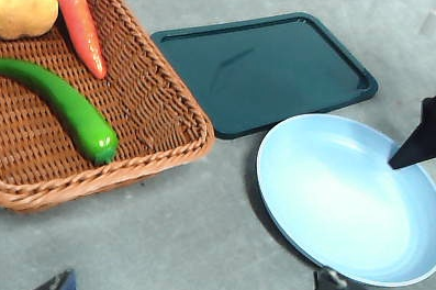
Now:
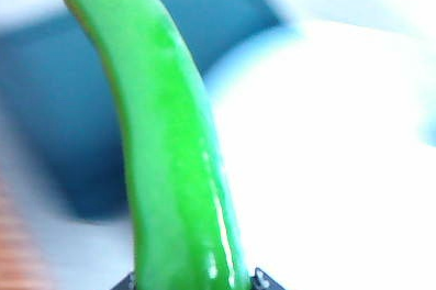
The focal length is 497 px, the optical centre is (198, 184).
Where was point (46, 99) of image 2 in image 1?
[199, 71]
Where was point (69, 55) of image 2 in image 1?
[213, 52]
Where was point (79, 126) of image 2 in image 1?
[219, 88]
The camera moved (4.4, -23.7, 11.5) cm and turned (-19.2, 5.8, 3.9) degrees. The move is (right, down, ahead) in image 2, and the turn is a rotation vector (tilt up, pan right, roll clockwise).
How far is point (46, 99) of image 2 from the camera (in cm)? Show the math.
Match in image 1: (199, 71)
Lens distortion: small
Corrected for the turn = (199, 71) rotated by (19.2, -5.8, -3.9) degrees = (129, -126)
Shift in y = -126 − 99 = -225 px
Pixels from centre = -126 − 184 = -310 px
Depth = (focal length × move down − pixels from centre × move ahead) ÷ shift = (497 × (-23.7) − (-310) × 11.5) ÷ (-225) = (-11778.9 − (-3565)) ÷ (-225) = -8213.9 ÷ (-225) = 36.5 cm
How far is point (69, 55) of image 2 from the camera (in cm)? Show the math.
Match in image 1: (213, 52)
Lens distortion: small
Corrected for the turn = (213, 52) rotated by (19.2, -5.8, -3.9) degrees = (143, -152)
Shift in y = -152 − 55 = -207 px
Pixels from centre = -152 − 184 = -336 px
Depth = (focal length × move down − pixels from centre × move ahead) ÷ shift = (497 × (-23.7) − (-336) × 11.5) ÷ (-207) = (-11778.9 − (-3864)) ÷ (-207) = -7914.9 ÷ (-207) = 38.2 cm
